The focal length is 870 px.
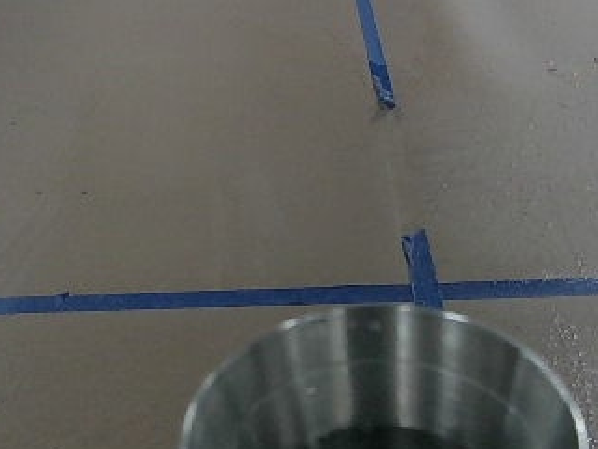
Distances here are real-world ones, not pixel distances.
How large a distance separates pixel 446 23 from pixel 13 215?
0.32 metres

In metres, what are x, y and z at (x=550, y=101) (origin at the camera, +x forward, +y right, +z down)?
(0.457, 0.134, -0.065)

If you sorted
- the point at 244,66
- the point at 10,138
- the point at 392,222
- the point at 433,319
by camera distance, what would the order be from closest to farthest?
the point at 433,319 < the point at 392,222 < the point at 10,138 < the point at 244,66

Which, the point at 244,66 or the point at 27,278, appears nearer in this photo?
the point at 27,278

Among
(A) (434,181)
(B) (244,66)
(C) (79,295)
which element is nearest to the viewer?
(C) (79,295)

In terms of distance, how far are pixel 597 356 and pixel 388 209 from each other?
0.12 metres

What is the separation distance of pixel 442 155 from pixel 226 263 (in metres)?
0.13

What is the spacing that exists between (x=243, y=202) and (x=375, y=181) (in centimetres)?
6.1

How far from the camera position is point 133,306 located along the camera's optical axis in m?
0.32

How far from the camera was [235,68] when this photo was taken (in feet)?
1.69

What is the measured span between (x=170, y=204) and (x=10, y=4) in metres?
0.33

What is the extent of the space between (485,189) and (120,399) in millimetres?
187

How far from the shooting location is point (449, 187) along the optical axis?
1.269 ft

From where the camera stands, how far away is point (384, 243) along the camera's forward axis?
0.35 m

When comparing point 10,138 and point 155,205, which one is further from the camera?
point 10,138

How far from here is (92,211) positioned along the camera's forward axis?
38.2 centimetres

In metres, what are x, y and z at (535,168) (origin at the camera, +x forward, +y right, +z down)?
(0.398, 0.109, -0.026)

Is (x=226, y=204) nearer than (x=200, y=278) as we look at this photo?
No

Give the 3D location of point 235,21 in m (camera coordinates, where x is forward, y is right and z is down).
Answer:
(0.585, -0.043, -0.139)

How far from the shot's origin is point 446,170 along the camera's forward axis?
1.312 feet

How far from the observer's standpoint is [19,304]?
327mm

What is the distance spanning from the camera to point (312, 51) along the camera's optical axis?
20.98 inches

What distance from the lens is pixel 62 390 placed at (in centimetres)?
28.8
